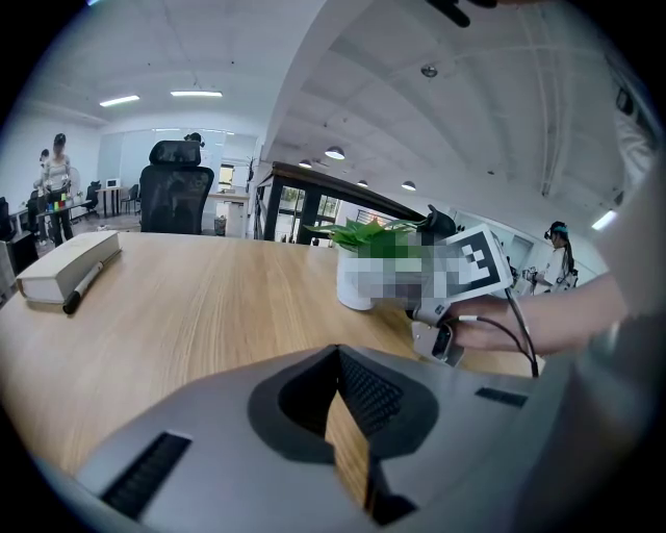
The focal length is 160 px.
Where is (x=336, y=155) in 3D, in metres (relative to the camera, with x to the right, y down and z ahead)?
(0.093, -2.788, 3.383)

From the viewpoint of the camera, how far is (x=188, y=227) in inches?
31.05

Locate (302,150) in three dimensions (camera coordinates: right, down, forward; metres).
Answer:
(-1.232, -4.758, 5.383)

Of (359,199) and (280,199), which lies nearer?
(280,199)

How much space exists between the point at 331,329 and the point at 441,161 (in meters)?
6.268

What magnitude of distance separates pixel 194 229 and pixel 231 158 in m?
4.498

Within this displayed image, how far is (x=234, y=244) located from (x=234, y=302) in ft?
0.878

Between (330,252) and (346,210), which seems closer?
(330,252)

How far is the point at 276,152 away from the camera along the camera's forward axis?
17.074 feet

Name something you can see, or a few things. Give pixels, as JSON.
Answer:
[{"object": "potted plant", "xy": [364, 261]}]

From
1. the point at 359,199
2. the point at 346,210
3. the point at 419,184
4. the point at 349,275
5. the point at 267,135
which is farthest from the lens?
the point at 346,210

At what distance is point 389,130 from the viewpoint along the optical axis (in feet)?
11.083

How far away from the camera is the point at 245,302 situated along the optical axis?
0.215 m

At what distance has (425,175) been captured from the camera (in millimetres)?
4830

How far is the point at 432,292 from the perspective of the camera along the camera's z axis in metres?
0.148

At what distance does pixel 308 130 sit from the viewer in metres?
4.108

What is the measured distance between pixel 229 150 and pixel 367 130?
403.5 centimetres

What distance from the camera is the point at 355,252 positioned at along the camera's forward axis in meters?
0.238
